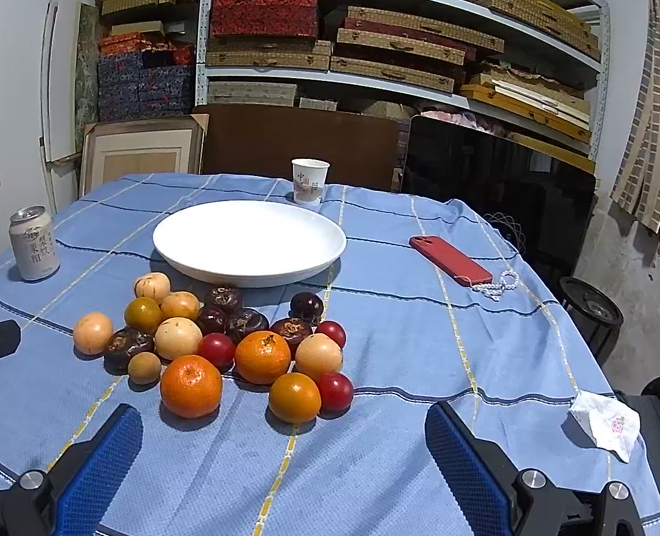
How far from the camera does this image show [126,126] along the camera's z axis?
1.355 meters

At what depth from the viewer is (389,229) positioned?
635 millimetres

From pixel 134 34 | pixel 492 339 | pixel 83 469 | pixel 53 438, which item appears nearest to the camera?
pixel 83 469

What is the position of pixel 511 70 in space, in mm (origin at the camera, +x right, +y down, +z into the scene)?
(915, -984, 1362)

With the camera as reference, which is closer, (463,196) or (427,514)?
(427,514)

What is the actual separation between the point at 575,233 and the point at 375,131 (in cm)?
110.0

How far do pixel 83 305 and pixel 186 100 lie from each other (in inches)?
56.92

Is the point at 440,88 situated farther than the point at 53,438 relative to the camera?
Yes

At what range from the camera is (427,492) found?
7.84 inches

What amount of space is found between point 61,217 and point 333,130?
115.4 cm

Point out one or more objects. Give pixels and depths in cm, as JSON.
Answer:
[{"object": "table", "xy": [398, 488], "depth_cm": 20.2}, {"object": "white plate", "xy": [249, 240], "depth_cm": 50.3}]

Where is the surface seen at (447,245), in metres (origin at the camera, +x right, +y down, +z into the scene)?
(0.205, -0.042, 0.588)

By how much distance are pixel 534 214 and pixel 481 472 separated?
1665 mm

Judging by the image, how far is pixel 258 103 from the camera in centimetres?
138.9

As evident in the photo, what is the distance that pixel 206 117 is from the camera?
1366 mm

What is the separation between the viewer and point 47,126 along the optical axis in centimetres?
110.9

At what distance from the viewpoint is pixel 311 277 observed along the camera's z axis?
0.440 metres

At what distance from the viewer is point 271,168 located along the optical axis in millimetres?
1470
